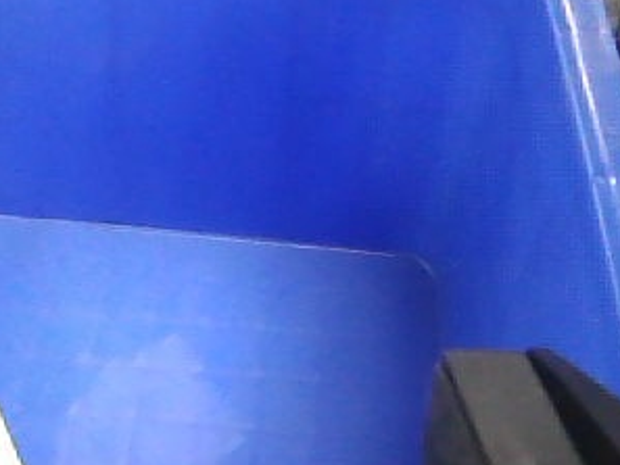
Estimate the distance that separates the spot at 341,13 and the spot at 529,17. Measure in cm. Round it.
approximately 7 cm
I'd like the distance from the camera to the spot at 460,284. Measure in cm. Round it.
approximately 38 cm
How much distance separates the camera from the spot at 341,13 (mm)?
approximately 340 mm
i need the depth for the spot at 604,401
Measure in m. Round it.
approximately 0.10 m
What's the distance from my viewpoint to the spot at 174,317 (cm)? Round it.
approximately 39 cm
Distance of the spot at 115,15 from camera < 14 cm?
no
